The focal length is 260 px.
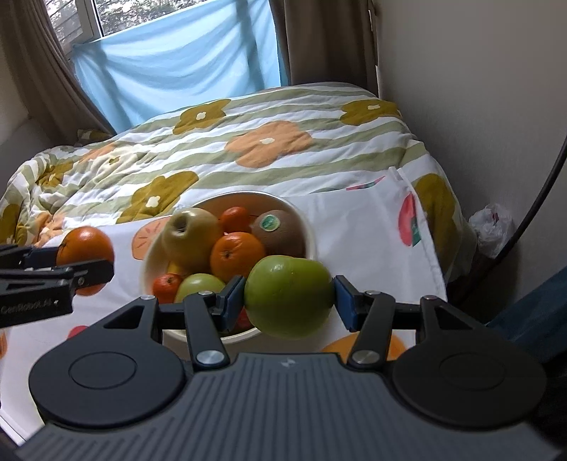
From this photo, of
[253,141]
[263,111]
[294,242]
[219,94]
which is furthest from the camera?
[219,94]

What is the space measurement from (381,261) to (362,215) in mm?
74

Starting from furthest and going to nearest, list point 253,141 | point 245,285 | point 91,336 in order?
point 253,141
point 245,285
point 91,336

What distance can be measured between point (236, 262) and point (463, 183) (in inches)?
33.94

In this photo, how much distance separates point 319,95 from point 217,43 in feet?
2.444

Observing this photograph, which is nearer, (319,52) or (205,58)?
(319,52)

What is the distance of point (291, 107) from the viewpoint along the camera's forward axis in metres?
1.015

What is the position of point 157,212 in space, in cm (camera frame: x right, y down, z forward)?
(-38.7, -1.9, 72.3)

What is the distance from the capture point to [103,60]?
1.142m

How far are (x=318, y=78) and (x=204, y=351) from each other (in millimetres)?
1497

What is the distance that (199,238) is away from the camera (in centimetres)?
26.8

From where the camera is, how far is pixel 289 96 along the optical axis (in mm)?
1082

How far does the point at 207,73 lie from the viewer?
1.366 m

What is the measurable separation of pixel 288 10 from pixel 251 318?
139.9 cm

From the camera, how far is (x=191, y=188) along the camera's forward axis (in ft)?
2.406

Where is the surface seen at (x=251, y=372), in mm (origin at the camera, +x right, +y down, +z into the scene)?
(-8, 35, 53)

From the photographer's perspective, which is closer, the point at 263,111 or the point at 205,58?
the point at 263,111

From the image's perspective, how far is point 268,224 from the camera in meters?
0.280

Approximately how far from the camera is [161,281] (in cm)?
25.5

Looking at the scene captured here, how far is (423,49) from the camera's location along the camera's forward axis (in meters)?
0.742

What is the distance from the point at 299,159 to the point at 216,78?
3.350ft

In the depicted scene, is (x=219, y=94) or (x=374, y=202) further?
(x=219, y=94)

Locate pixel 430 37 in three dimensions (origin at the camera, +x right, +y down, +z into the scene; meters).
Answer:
(0.510, -0.642, 0.667)
